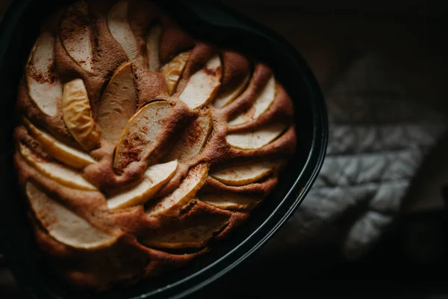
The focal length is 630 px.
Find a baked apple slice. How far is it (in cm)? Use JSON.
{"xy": [65, 222], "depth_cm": 43.3}
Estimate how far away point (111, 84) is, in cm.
45.9
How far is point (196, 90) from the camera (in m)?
0.488
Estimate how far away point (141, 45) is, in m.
0.480
